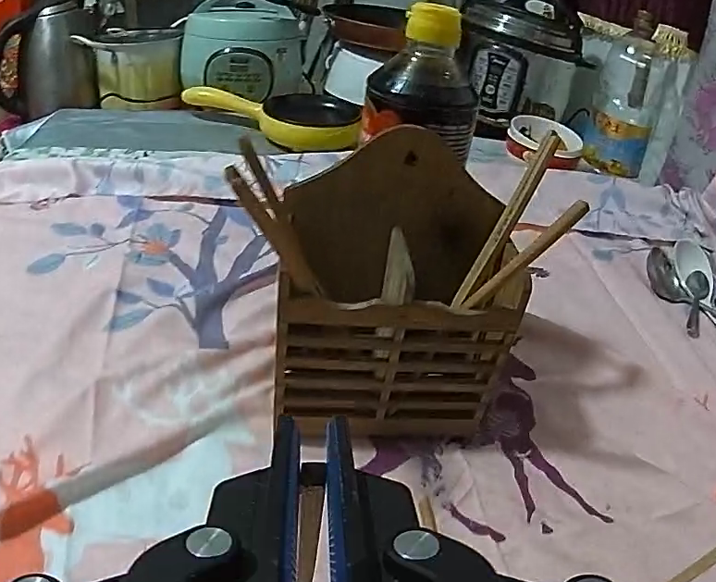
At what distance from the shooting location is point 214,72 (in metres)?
0.87

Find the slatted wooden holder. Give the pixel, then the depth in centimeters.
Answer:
(399, 353), 34.1 centimeters

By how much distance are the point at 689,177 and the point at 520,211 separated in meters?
0.62

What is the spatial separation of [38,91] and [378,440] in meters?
0.89

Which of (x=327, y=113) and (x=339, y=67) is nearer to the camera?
(x=327, y=113)

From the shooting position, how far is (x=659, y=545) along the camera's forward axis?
1.069 ft

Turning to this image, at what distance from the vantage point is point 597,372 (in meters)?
0.46

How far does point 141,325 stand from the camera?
1.434 ft

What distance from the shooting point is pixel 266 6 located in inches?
35.07

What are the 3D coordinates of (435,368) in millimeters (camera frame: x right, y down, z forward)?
(49, 48, 352)

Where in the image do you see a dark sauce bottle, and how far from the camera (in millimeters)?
(424, 85), 337 millimeters

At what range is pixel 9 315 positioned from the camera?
1.385 ft

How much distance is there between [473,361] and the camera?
35.6 centimetres

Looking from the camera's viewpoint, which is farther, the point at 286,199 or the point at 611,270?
the point at 611,270

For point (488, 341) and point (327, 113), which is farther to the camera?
point (327, 113)

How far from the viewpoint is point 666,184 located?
791 mm

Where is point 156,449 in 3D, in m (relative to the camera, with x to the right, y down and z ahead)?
(-0.130, 0.103, 0.344)

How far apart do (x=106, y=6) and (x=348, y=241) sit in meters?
1.91

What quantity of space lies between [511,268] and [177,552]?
0.881ft

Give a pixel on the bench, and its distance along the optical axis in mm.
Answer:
[15,363], 380 mm
